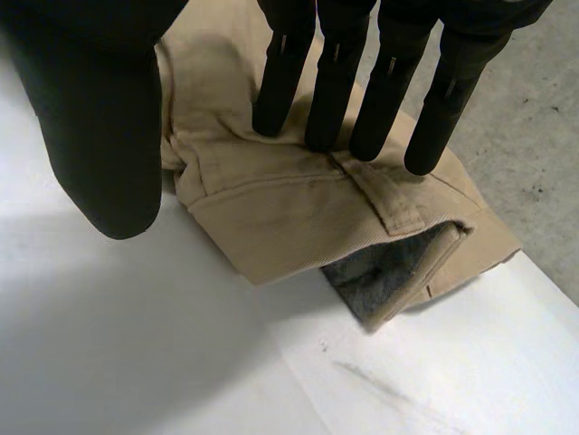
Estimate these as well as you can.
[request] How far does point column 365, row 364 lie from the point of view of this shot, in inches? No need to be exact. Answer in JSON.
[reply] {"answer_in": 7}
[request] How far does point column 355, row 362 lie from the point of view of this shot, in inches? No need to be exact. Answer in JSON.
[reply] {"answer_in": 6}
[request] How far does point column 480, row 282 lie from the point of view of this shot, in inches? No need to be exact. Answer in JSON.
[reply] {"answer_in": 12}
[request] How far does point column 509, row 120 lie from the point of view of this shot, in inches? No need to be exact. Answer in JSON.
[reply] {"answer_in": 21}
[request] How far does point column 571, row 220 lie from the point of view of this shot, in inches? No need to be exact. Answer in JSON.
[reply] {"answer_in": 20}
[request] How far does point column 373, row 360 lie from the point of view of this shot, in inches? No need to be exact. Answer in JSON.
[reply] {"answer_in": 7}
